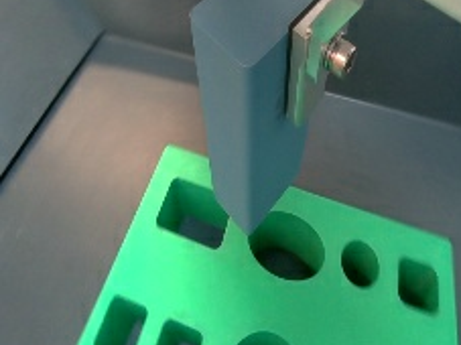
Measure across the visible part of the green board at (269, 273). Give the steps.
Physical size ≈ 23.9 cm
Opposite edges: (110, 273), (451, 273)
Size in pixels = 451 − 110 = 341 px
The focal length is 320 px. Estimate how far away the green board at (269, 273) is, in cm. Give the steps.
Distance from the camera = focal length × physical size ÷ size in pixels = 320 × 23.9 ÷ 341 = 22.4 cm
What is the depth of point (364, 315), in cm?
20.8
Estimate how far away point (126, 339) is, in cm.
24.1
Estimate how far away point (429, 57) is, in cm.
32.0
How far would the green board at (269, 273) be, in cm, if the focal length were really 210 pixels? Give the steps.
Distance from the camera = focal length × physical size ÷ size in pixels = 210 × 23.9 ÷ 341 = 14.7 cm
